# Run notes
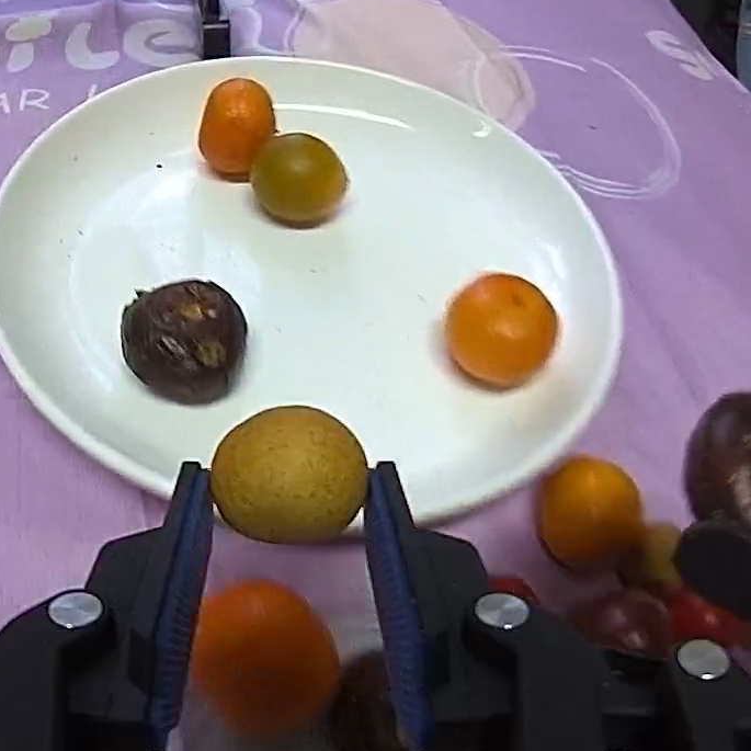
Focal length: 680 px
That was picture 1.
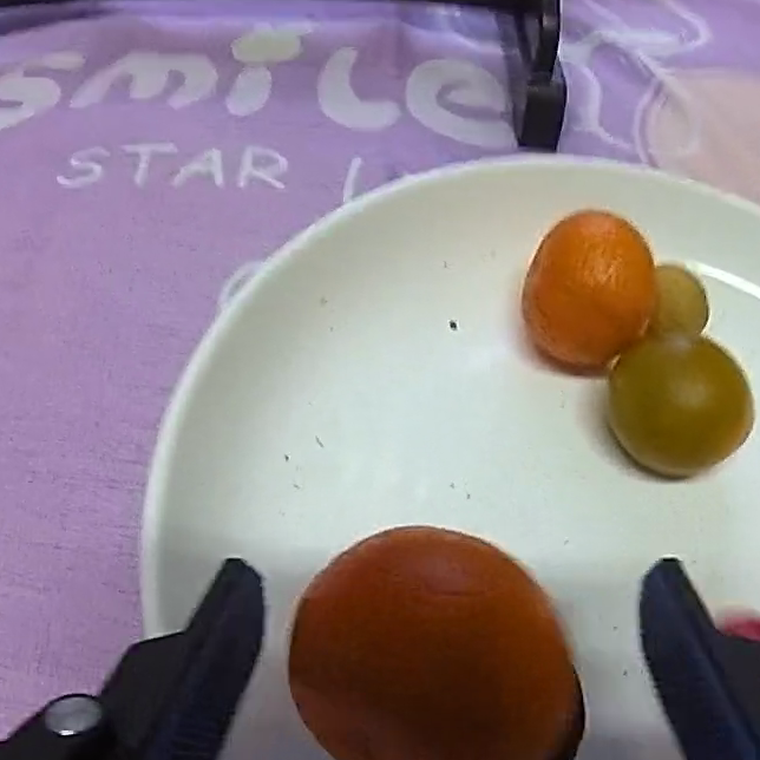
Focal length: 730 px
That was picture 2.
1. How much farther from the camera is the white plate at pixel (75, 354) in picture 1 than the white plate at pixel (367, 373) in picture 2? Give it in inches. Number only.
1.4
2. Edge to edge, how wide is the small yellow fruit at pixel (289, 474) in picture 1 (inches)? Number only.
1.1
